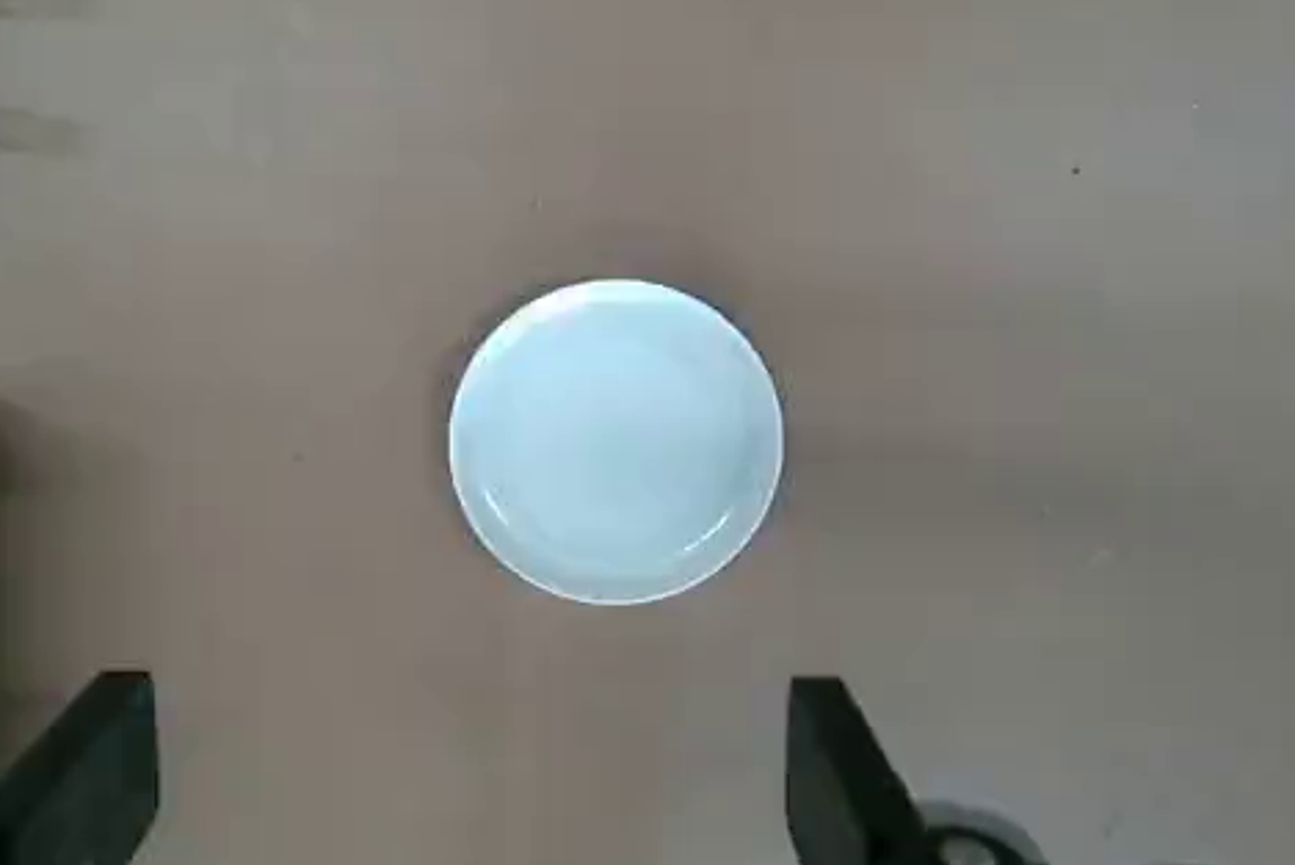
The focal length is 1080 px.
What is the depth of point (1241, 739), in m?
0.640
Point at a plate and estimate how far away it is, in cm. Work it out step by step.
Pixel: (614, 413)
Endpoints: (451, 442), (782, 442)
Span in pixels = 782 - 451 = 331 px
True span ≈ 18.4 cm
Depth = focal length * true span / span in pixels = 1080 * 18.4 / 331 = 60.0 cm
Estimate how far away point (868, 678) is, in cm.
63.5
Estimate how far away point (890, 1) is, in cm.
57.6
